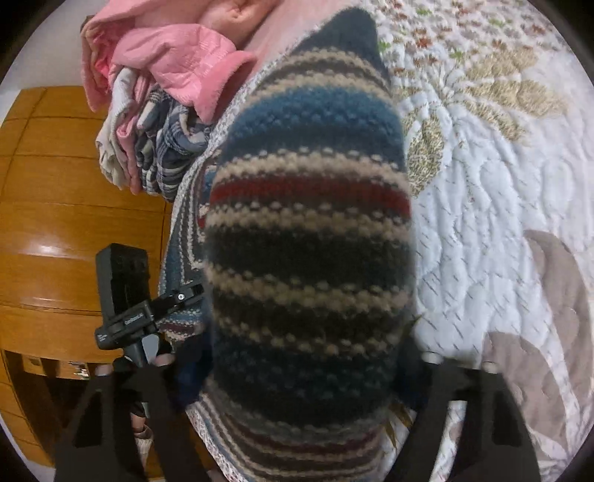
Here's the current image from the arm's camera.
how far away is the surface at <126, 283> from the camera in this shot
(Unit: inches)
around 7.8 inches
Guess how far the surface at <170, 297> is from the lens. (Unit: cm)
around 17.9 centimetres
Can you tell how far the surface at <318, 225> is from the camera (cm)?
around 7.5 centimetres
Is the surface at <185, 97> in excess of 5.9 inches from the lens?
yes
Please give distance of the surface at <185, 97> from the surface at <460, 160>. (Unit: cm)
around 46.0 centimetres
